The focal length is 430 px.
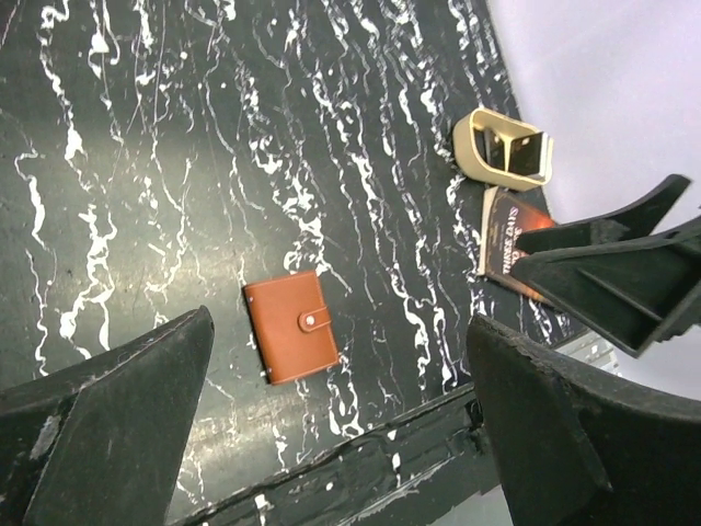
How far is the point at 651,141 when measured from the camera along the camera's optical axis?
0.66m

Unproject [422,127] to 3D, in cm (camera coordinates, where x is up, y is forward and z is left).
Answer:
(20.3, 63.2, -11.7)

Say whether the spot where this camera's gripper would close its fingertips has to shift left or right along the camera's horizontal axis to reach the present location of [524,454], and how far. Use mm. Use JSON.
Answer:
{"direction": "right", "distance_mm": 45}

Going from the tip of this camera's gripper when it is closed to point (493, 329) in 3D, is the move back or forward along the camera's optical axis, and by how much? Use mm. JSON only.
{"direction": "back", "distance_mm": 26}

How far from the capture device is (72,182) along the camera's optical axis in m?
0.38

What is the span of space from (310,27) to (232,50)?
12.7cm

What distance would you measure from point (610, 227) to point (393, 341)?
0.908ft

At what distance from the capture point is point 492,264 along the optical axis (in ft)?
2.10

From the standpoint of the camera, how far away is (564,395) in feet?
0.27

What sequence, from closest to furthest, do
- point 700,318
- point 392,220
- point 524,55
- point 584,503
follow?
point 584,503 < point 700,318 < point 392,220 < point 524,55

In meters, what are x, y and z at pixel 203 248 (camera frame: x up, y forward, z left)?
(0.017, 0.425, 0.138)

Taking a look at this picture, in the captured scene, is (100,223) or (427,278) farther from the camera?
(427,278)

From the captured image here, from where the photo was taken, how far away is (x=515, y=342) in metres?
0.11

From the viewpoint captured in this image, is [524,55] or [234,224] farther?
[524,55]

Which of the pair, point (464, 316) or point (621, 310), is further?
point (464, 316)

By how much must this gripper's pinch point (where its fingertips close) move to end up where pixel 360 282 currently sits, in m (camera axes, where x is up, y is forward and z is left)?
(-0.001, 0.368, -0.024)

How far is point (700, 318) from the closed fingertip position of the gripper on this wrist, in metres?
0.22

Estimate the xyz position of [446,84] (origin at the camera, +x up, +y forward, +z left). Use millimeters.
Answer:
(289, 684, -166)

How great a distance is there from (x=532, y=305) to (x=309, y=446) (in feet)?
1.43

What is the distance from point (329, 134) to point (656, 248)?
39.5 cm

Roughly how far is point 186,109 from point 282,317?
0.24 m

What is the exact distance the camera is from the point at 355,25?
1.980ft

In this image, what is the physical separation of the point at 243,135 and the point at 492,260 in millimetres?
398

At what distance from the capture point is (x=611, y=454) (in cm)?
6.8

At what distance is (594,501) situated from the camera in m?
0.07

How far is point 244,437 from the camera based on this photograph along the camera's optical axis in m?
0.41

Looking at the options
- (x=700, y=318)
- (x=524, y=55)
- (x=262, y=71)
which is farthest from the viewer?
(x=524, y=55)
